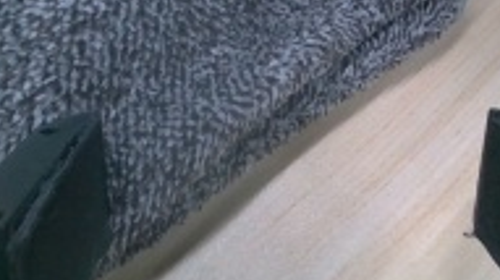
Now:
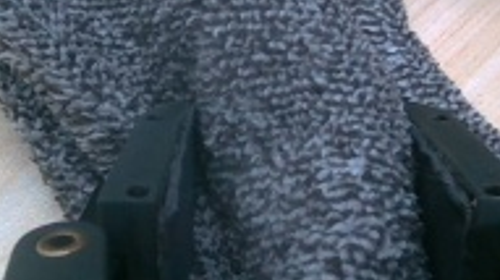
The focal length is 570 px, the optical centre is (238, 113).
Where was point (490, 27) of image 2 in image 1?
out of view
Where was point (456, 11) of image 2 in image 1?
out of view
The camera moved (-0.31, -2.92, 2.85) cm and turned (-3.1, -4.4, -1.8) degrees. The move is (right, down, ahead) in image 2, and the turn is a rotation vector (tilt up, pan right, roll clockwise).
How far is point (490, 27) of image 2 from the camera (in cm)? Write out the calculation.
In image 1: out of view, so can't triangulate
Depth by eye: about 15.0 cm
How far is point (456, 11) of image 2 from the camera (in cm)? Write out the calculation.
In image 1: out of view, so can't triangulate
Depth by eye: about 15.1 cm
